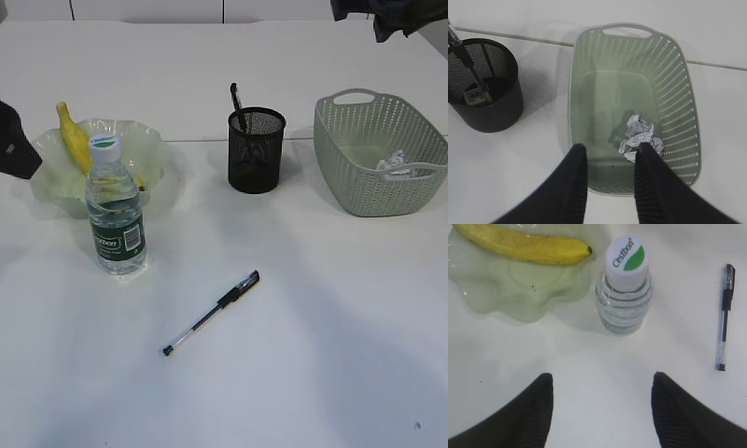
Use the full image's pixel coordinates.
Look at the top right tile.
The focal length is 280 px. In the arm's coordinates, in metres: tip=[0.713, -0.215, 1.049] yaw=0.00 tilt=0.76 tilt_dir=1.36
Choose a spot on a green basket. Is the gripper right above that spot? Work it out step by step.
Green basket: pixel (679, 110)
Where the gripper would land: (567, 172)
Offset right in the image ≈ 0.145 m
Offset up in the image ≈ 0.079 m
Image right, in the arm's axes = (cos(yaw), sin(yaw)) = (cos(0.00), sin(0.00)) = (1.000, 0.000)
Image up, in the arm's axes = (-sin(yaw), cos(yaw)) = (0.000, 1.000)
Move = offset right * image right + offset up * image up = 0.145 * (1.000, 0.000) + 0.079 * (0.000, 1.000) = (0.145, 0.079) m
New position = tip + move = (0.713, -0.215) + (0.145, 0.079) = (0.858, -0.136) m
Length of the move = sqrt(0.145^2 + 0.079^2) = 0.165 m
Lined up (within 0.02 m)? 0.165 >= 0.02, so no
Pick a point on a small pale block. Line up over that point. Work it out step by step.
Small pale block: pixel (474, 97)
Where the gripper would land: (567, 172)
Offset right in the image ≈ -0.126 m
Offset up in the image ≈ 0.097 m
Image right, in the arm's axes = (cos(yaw), sin(yaw)) = (cos(0.00), sin(0.00)) = (1.000, 0.000)
Image up, in the arm's axes = (-sin(yaw), cos(yaw)) = (0.000, 1.000)
Move = offset right * image right + offset up * image up = -0.126 * (1.000, 0.000) + 0.097 * (0.000, 1.000) = (-0.126, 0.097) m
New position = tip + move = (0.713, -0.215) + (-0.126, 0.097) = (0.587, -0.118) m
Length of the move = sqrt((-0.126)^2 + 0.097^2) = 0.159 m
Lined up already (within 0.02 m)? 0.159 >= 0.02, so no
